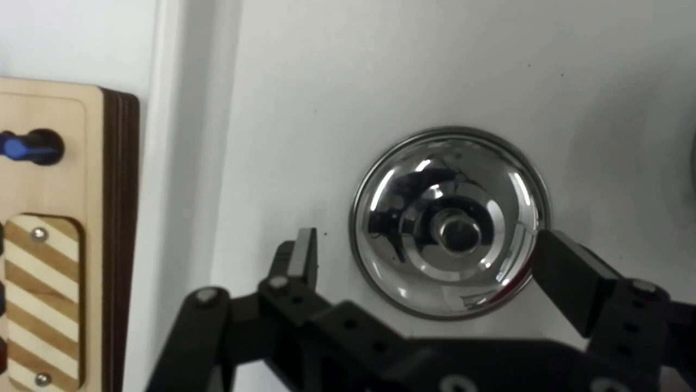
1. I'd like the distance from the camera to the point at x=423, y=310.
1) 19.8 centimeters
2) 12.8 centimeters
1
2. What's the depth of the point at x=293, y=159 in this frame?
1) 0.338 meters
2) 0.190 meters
2
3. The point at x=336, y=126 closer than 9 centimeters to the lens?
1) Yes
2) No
2
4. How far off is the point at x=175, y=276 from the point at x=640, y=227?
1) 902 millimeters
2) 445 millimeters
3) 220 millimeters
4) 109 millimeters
3
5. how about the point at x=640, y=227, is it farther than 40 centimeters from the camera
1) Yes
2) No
2
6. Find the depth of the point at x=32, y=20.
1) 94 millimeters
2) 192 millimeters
2
